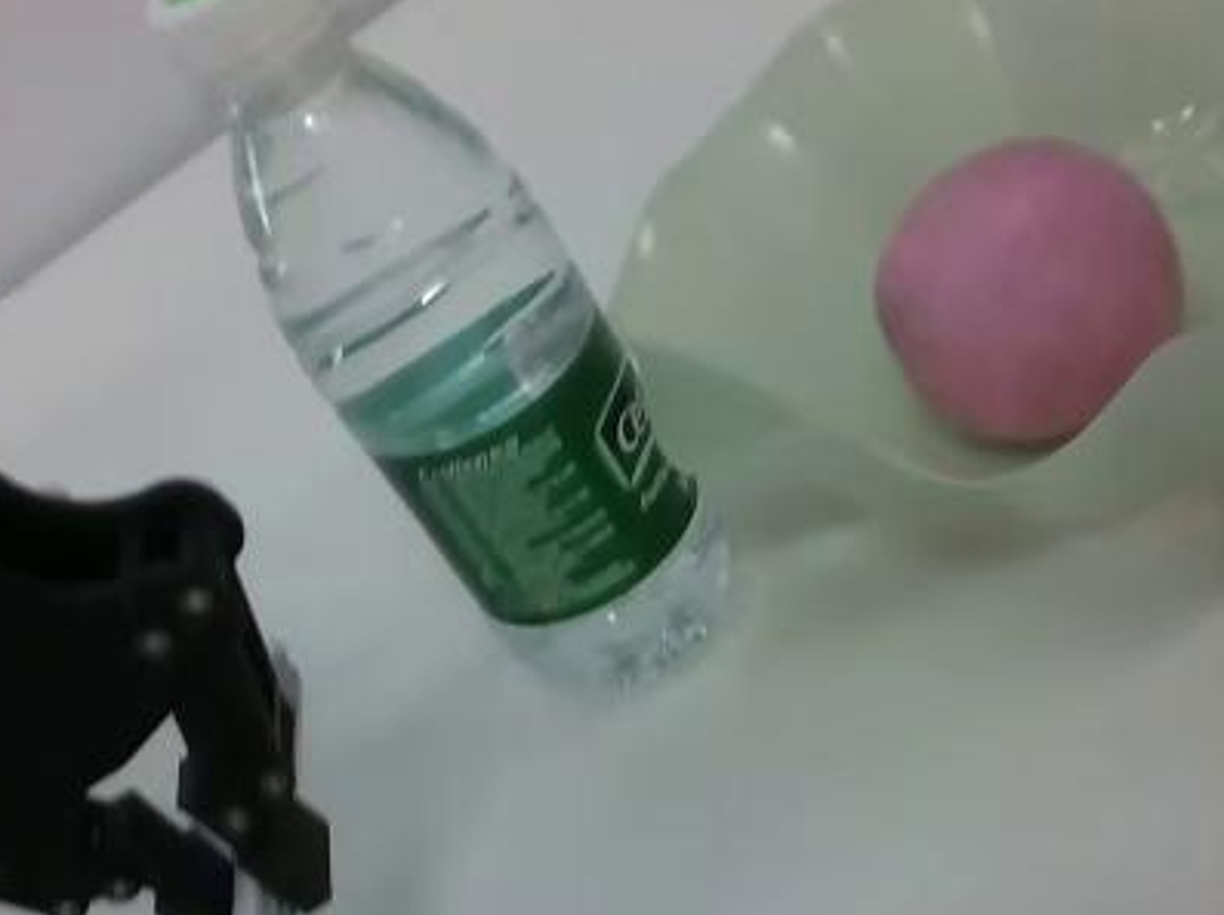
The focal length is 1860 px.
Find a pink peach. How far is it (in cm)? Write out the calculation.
Position in the image: (1025, 288)
Endpoints: (916, 396), (1134, 178)
Apparent span = √((1134 − 916)² + (396 − 178)²) = 308 px
True span ≈ 6.4 cm
Distance from the camera = focal length × true span / apparent span = 1860 × 6.4 / 308 = 38.6 cm
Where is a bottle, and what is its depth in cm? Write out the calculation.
Position in the image: (467, 398)
Endpoints: (311, 382), (557, 235)
Apparent span = √((557 − 311)² + (382 − 235)²) = 287 px
True span ≈ 5.9 cm
Distance from the camera = focal length × true span / apparent span = 1860 × 5.9 / 287 = 38.2 cm
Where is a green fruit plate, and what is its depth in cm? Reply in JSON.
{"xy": [852, 72], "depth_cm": 48.5}
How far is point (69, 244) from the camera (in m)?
0.816
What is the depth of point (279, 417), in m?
0.609
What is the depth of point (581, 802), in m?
0.414
